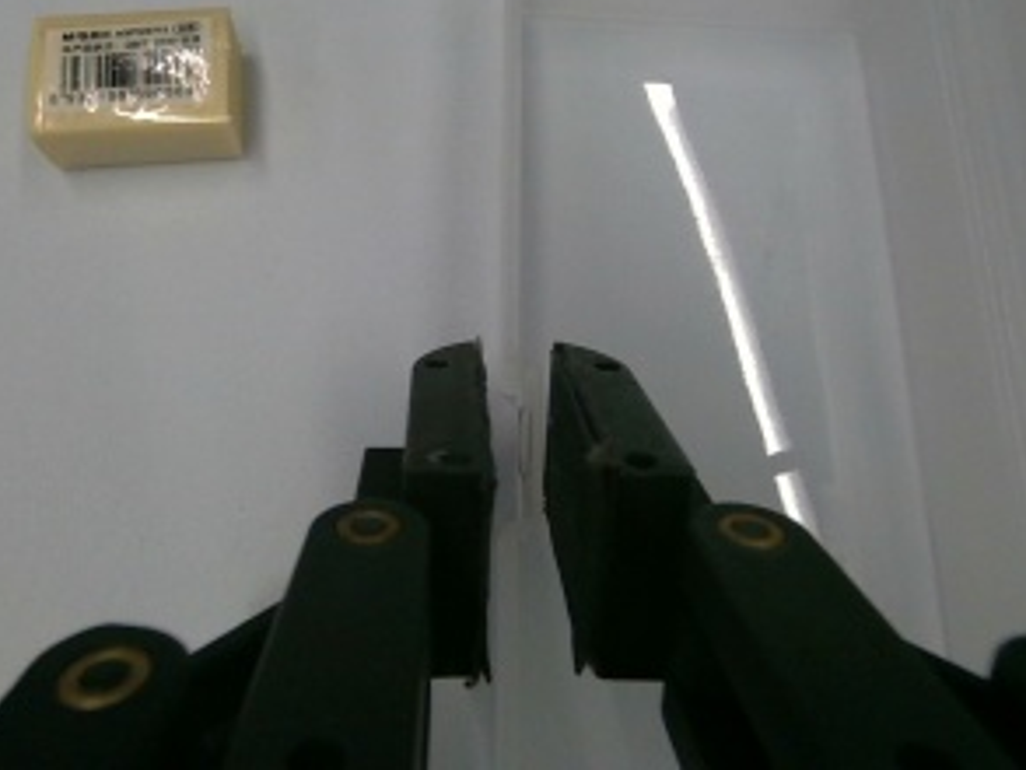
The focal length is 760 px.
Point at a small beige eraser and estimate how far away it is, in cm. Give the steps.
Pixel: (134, 75)
Edges: (28, 93), (241, 83)
Size in the image = √((241 - 28)² + (93 - 83)²) = 213 px
True size ≈ 3.4 cm
Distance from the camera = focal length × true size / size in the image = 760 × 3.4 / 213 = 12.1 cm
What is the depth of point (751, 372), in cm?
12.5
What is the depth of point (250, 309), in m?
0.13
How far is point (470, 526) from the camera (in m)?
0.07
